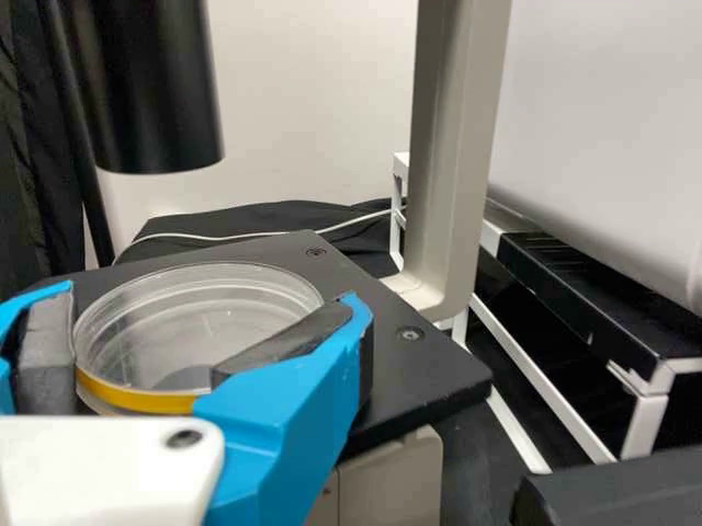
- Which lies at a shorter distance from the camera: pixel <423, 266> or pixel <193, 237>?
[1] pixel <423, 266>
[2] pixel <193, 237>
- 1
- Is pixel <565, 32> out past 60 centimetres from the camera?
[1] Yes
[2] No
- 2
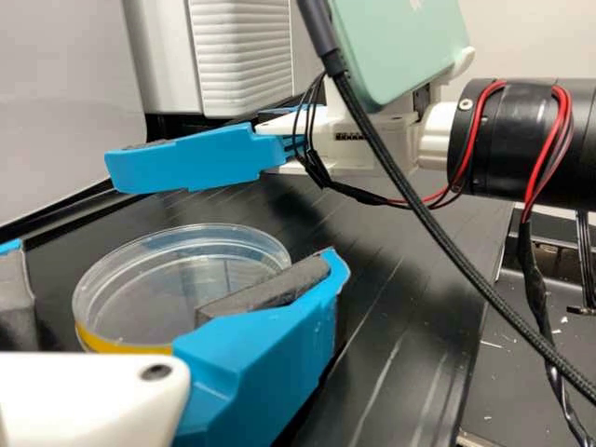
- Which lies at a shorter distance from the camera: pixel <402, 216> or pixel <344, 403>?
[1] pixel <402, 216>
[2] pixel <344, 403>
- 2
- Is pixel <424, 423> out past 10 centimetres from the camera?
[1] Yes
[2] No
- 1
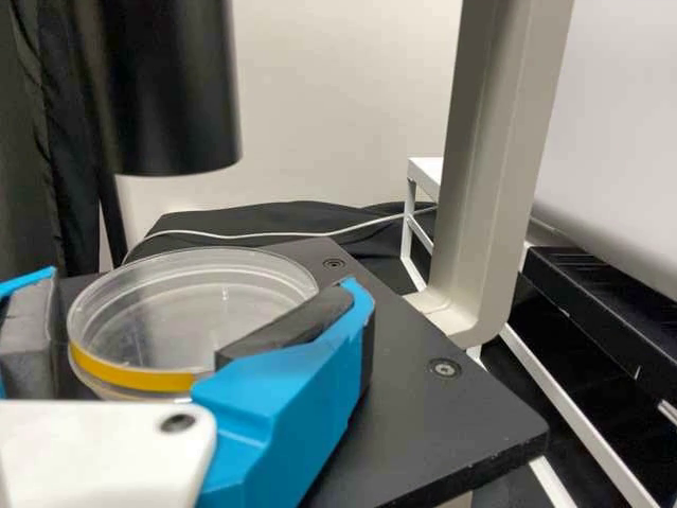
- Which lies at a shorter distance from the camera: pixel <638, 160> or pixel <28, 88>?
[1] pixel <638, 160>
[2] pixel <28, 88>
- 1
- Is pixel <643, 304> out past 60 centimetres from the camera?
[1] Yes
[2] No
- 2
